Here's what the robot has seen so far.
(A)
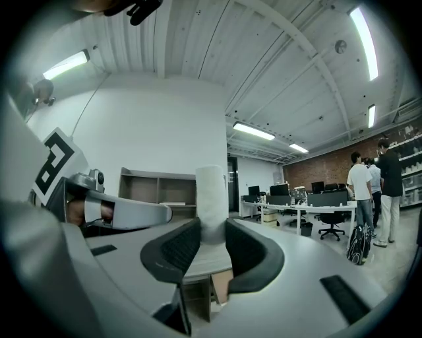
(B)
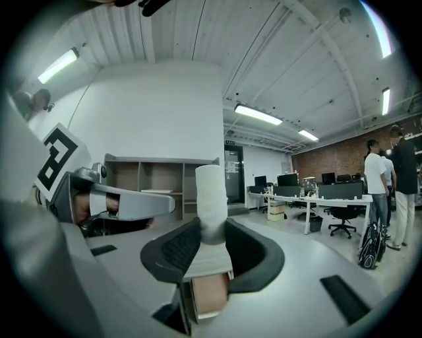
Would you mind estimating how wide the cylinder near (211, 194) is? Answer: 32 mm.
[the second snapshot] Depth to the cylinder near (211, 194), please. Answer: 103 mm.
